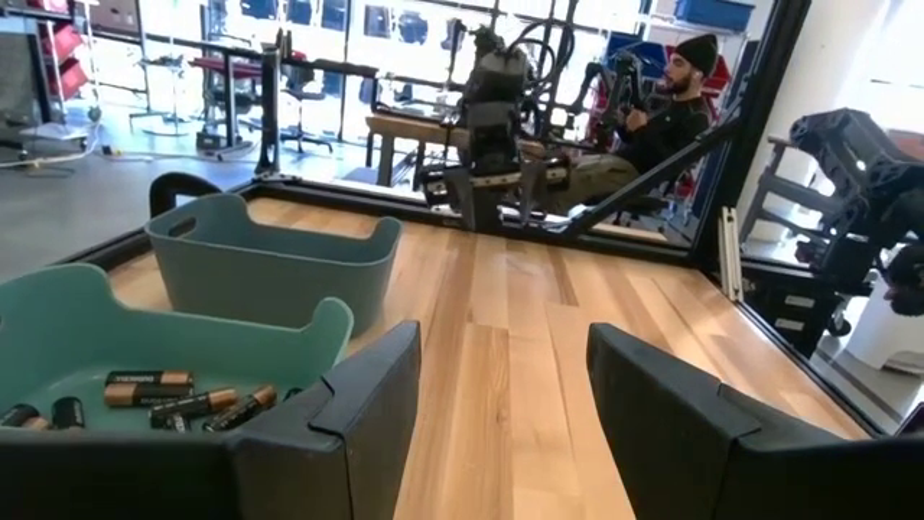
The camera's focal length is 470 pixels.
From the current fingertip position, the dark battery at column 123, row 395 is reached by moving 22.9 cm left, 12.3 cm down and 15.2 cm forward.
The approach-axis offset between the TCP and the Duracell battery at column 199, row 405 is 15.2 cm.
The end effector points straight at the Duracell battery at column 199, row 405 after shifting 18.1 cm left and 13.0 cm down.
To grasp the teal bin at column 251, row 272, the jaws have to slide left.
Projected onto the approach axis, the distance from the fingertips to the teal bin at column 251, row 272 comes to 25.2 cm.
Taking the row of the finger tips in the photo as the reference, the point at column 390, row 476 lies below it.
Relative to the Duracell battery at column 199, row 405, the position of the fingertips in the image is higher.
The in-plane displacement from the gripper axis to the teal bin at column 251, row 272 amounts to 18.2 cm left and 7.7 cm down.
